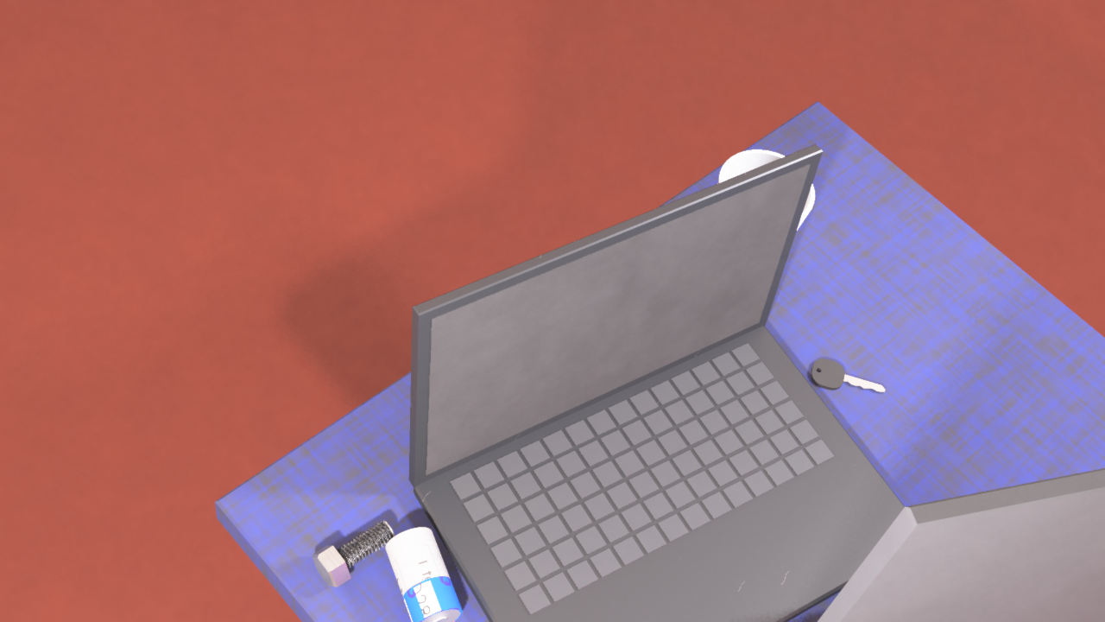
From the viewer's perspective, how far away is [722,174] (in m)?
1.04

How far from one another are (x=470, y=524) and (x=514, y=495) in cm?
3.9

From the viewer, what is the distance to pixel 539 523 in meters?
0.96

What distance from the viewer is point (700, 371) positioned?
3.446 feet

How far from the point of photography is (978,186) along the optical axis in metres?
2.11

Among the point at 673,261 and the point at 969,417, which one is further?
the point at 969,417

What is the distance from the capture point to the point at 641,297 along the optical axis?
3.109 ft

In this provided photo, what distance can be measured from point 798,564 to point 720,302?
0.641ft

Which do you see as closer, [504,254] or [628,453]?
[628,453]

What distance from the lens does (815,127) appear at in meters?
1.23

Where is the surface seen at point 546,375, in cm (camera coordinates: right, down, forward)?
(-0.4, 4.4, 95.3)

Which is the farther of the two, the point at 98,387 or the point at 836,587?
the point at 98,387

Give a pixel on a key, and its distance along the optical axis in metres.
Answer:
[837, 376], 1.078 metres

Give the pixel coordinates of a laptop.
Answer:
(640, 425)

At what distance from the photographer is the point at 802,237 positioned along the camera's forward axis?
3.799ft

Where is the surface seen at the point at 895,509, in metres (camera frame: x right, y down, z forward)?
(0.249, 0.144, 1.007)

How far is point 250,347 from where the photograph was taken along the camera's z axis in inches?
69.59

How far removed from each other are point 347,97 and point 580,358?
1.17 m

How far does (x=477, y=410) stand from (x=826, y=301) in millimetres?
338
